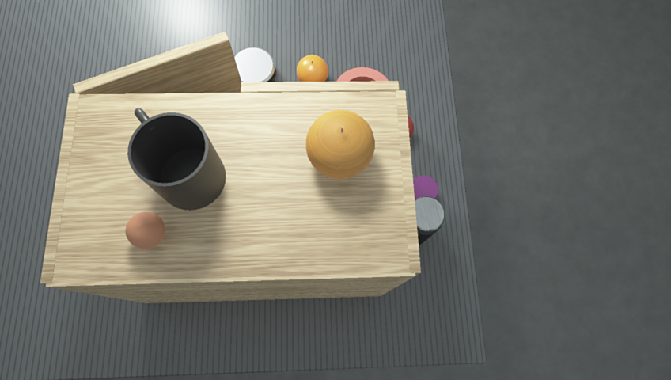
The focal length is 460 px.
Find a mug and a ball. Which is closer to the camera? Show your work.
Mug: at (176, 158), depth ≈ 53.8 cm
Ball: at (145, 230), depth ≈ 47.8 cm
Compare the depths: 47.8 < 53.8
Closer to the camera: ball
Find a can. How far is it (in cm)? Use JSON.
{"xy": [255, 66], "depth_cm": 88.9}
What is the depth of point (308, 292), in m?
0.680
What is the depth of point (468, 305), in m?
0.805
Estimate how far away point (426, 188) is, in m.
0.826
